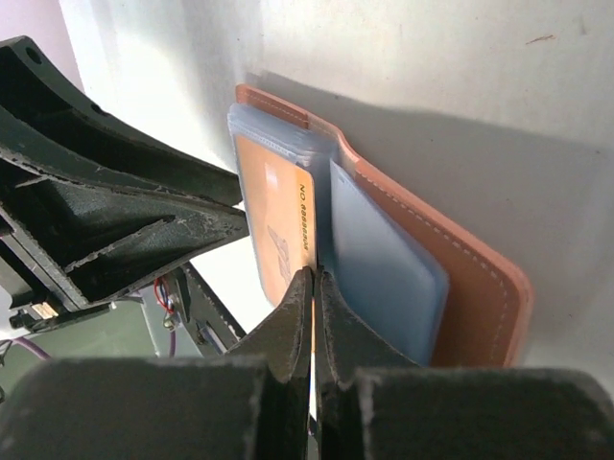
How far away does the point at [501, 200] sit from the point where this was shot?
Maybe 101 millimetres.
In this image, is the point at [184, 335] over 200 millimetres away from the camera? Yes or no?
Yes
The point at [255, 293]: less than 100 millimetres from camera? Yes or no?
No
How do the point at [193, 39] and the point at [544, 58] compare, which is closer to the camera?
The point at [544, 58], it seems.
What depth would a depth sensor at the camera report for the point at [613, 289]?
Roughly 85 millimetres.
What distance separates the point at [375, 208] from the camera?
Around 111 millimetres.
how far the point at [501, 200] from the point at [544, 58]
Looks like 33 millimetres.
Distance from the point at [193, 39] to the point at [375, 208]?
I get 172 millimetres.
